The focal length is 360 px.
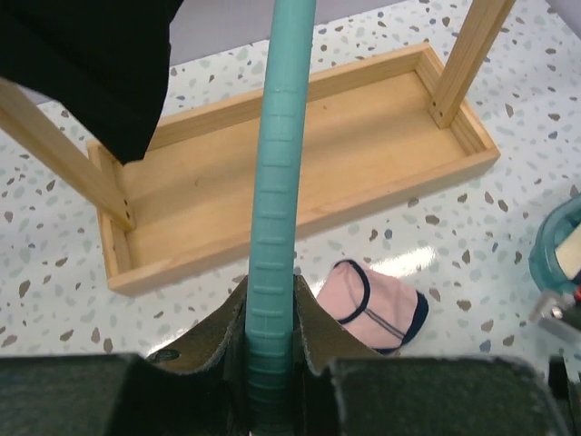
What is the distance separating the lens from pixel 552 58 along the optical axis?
0.636 m

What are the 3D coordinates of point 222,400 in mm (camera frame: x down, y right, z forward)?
(32, -13, 63)

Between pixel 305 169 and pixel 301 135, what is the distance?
0.470m

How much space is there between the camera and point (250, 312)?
0.299 feet

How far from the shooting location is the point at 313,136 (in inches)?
22.64

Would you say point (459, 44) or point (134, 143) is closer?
point (134, 143)

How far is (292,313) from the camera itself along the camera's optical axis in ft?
0.305

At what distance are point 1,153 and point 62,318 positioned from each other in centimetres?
31.5

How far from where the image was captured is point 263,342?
0.296 feet

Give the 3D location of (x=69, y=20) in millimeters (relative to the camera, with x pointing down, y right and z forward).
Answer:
(-136, -154, 238)

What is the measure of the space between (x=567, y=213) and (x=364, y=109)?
1.070 feet

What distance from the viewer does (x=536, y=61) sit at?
0.634m

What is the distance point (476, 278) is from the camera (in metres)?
0.493

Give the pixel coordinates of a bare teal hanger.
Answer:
(277,182)

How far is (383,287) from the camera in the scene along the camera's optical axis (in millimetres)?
487

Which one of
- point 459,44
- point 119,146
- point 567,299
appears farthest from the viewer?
point 459,44

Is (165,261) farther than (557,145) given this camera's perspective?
No

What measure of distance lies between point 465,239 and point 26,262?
0.643m
